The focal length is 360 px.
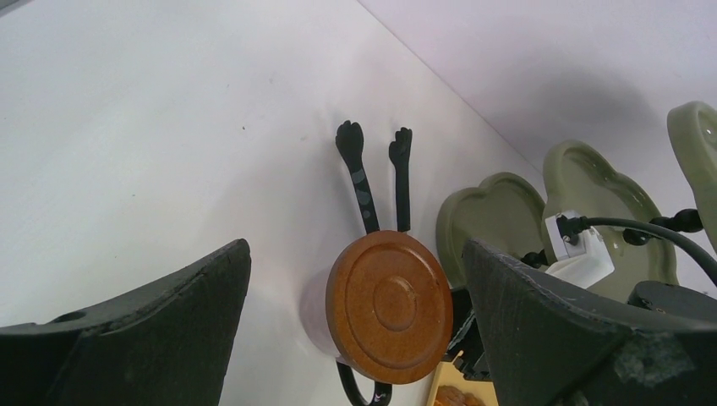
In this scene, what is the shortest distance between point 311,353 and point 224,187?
0.17 meters

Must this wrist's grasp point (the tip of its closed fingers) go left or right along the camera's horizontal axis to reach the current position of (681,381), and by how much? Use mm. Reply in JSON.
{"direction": "right", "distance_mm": 49}

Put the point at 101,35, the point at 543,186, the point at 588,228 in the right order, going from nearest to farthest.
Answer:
1. the point at 588,228
2. the point at 101,35
3. the point at 543,186

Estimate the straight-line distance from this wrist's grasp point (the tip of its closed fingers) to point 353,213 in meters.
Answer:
0.24

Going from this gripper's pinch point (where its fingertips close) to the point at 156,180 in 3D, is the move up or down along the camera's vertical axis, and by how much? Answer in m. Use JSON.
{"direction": "up", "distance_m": 0.037}

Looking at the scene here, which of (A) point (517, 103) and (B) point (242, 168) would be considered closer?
(B) point (242, 168)

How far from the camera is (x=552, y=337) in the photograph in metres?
0.08

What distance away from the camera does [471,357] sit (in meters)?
0.28

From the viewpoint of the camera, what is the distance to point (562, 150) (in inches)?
15.76

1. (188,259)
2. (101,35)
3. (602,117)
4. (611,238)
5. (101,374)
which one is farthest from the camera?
(602,117)

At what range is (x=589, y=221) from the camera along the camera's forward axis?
0.902ft

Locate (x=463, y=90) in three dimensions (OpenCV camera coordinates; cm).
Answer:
(16.1, -17.6, 56.4)

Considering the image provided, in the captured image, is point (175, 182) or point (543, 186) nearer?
point (175, 182)

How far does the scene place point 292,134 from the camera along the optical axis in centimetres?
38.4

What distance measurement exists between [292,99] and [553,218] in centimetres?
28.3

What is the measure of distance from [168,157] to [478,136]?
43.8 cm

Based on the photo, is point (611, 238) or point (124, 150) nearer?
point (124, 150)

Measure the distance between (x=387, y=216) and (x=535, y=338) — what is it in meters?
0.33

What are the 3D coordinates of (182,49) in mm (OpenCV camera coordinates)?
(-172, -149, 347)

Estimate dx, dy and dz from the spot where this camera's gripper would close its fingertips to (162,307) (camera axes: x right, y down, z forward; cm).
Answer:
(-4.4, 0.6, -6.7)

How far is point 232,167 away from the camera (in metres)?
0.34

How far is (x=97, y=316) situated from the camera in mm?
74

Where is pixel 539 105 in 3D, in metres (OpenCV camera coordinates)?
(0.267, -0.147, 0.536)

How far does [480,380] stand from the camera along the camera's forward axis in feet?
0.95

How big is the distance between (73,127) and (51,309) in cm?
13.7

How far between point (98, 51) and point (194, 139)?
0.343ft

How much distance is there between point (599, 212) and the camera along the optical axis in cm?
40.4
